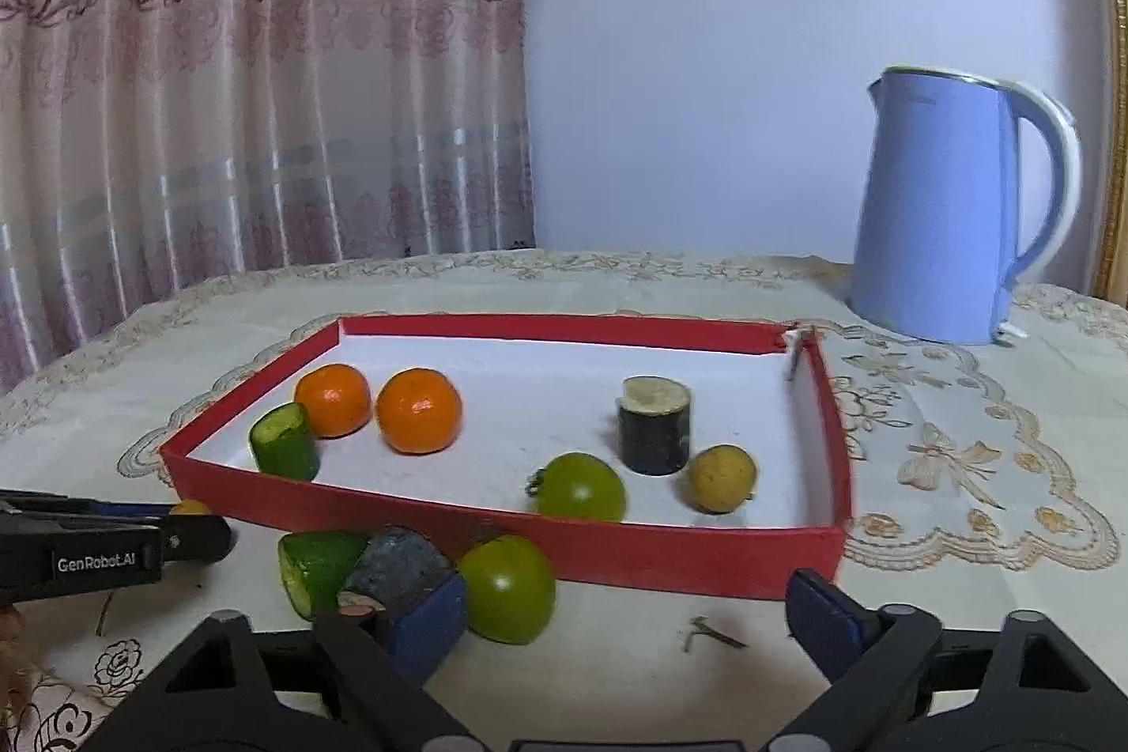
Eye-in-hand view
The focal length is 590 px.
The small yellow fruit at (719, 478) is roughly 3.0 centimeters across.
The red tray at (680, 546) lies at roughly 19.5 centimeters from the camera.
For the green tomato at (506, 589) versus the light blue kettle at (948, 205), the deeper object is the light blue kettle.
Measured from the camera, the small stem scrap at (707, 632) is 19.4 centimeters away.
